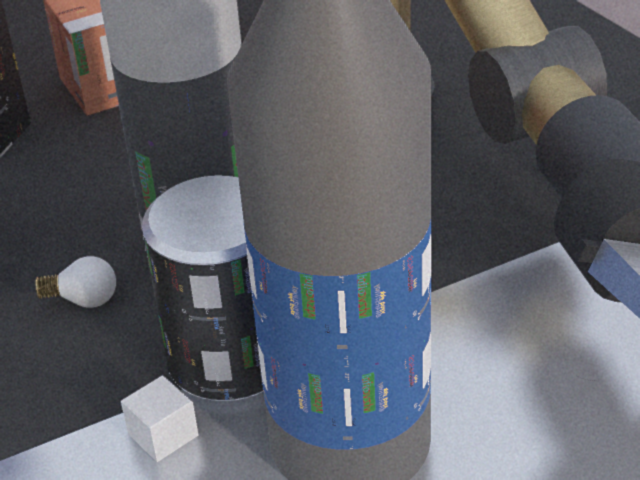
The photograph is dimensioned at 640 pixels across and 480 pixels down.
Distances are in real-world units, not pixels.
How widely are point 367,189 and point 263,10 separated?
8.6 centimetres

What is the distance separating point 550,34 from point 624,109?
0.303 ft

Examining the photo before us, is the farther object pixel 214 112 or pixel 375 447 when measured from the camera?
pixel 214 112

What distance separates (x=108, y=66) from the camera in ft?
3.09

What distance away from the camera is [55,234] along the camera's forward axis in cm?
84.8

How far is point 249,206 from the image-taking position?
56.6 centimetres

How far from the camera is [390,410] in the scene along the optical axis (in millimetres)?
625

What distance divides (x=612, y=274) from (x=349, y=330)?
12.9cm

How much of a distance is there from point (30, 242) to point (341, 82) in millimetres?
395

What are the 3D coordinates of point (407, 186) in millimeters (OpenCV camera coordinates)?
(38, -23, 548)

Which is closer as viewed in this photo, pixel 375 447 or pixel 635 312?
pixel 635 312

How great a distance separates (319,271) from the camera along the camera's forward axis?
56.2 cm

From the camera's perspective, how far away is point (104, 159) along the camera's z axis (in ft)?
2.99

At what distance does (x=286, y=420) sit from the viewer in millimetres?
640

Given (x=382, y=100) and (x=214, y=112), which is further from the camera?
(x=214, y=112)

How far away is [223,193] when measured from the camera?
689mm

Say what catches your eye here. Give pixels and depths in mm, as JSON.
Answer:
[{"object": "can", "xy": [204, 288], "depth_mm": 661}]

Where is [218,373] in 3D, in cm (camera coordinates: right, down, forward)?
(-5.6, 7.4, 70.1)
